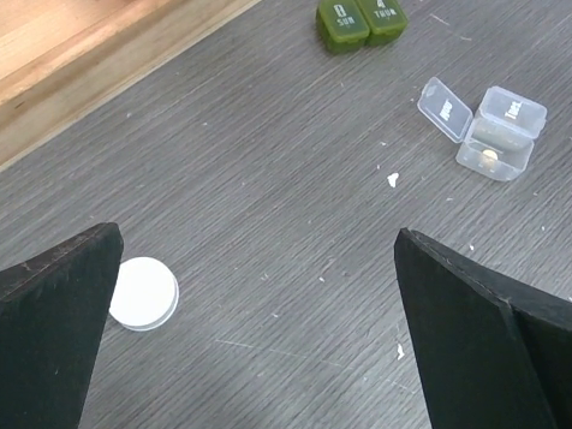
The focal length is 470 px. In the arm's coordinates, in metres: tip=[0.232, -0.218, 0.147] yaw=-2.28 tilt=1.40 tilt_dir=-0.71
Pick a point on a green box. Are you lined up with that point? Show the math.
Green box: pixel (344, 30)
Going straight down, the gripper lands at: (257, 329)
Offset right in the image ≈ 0.058 m
Offset up in the image ≈ 0.199 m
Image right, in the arm's axes = (cos(yaw), sin(yaw)) = (cos(-2.28), sin(-2.28)) = (-0.651, -0.759)
Image up, in the arm's axes = (-sin(yaw), cos(yaw)) = (0.759, -0.651)
Move = offset right · image right + offset up · image up = 0.058 · (-0.651, -0.759) + 0.199 · (0.759, -0.651) = (0.113, -0.174) m
New position = tip + move = (0.232, -0.218) + (0.113, -0.174) = (0.345, -0.392) m
Length of the move = √(0.113² + (-0.174)²) = 0.207 m
Lined up (within 0.02 m)? 0.207 ≥ 0.02, so no
